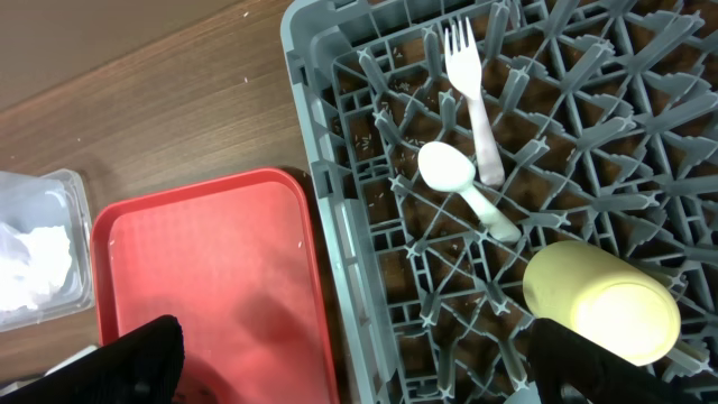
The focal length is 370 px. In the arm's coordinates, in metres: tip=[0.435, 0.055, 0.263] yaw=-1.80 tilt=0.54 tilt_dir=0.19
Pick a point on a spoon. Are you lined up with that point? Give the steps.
Spoon: at (447, 168)
Spot straight below the gripper: (422, 255)
Error right in the picture ≈ 0.024 m
Error up in the picture ≈ 0.065 m
Picture right, in the arm's axes = (cos(yaw), sin(yaw)) = (cos(-1.80), sin(-1.80)) = (-0.227, -0.974)
Picture up, in the arm's axes = (-sin(yaw), cos(yaw)) = (0.974, -0.227)
Move = error right × picture right + error up × picture up = 0.024 × (-0.227, -0.974) + 0.065 × (0.974, -0.227) = (0.058, -0.038) m
Target = tip + move = (0.435, 0.055) + (0.058, -0.038) = (0.493, 0.017) m
Distance to move = √(0.058² + (-0.038)²) = 0.069 m
Lined up (within 0.02 m)? 0.069 ≥ 0.02, so no
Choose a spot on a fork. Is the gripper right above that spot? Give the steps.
Fork: at (462, 52)
Spot straight below the gripper: (422, 255)
Error right in the picture ≈ 0.036 m
Error up in the picture ≈ 0.155 m
Picture right, in the arm's axes = (cos(yaw), sin(yaw)) = (cos(-1.80), sin(-1.80)) = (-0.227, -0.974)
Picture up, in the arm's axes = (-sin(yaw), cos(yaw)) = (0.974, -0.227)
Move = error right × picture right + error up × picture up = 0.036 × (-0.227, -0.974) + 0.155 × (0.974, -0.227) = (0.143, -0.070) m
Target = tip + move = (0.435, 0.055) + (0.143, -0.070) = (0.578, -0.015) m
Distance to move = √(0.143² + (-0.070)²) = 0.159 m
Lined up (within 0.02 m)? 0.159 ≥ 0.02, so no
